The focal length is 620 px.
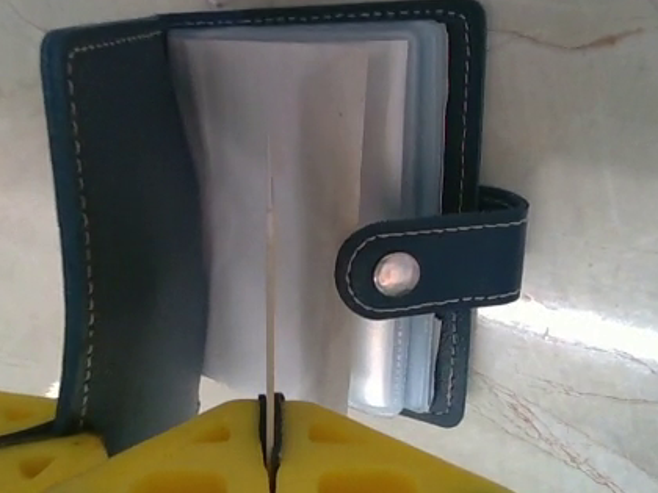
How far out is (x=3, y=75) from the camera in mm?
184

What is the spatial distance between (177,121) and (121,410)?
0.065 m

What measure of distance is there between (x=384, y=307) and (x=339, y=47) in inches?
2.15

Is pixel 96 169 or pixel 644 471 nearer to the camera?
pixel 96 169

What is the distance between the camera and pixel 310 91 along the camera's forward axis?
133mm

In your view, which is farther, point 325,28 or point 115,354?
point 325,28

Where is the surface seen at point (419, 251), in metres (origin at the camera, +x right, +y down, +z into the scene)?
(0.017, 0.001, 0.122)

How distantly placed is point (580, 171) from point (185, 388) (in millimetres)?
105

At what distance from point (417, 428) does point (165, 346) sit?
0.079 m

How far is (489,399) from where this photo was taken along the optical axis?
0.548 feet

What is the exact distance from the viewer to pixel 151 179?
12.1 centimetres

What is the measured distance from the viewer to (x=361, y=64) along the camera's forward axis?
128 millimetres

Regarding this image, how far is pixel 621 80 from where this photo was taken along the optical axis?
0.131m

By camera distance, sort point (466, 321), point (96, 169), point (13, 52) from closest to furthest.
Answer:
point (96, 169) → point (466, 321) → point (13, 52)

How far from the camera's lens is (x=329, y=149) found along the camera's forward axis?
13.6 cm

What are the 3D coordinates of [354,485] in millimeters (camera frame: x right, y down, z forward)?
(3, 27, 73)

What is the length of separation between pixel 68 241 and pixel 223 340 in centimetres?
7.3

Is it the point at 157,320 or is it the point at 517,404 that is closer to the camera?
the point at 157,320

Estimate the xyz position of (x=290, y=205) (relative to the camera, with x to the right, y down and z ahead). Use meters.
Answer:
(-0.009, -0.010, 0.143)

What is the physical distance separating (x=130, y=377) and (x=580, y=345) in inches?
4.09

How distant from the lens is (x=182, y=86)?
141 mm

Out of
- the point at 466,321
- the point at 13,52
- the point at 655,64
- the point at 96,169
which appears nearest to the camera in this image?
the point at 96,169

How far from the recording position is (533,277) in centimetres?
15.2
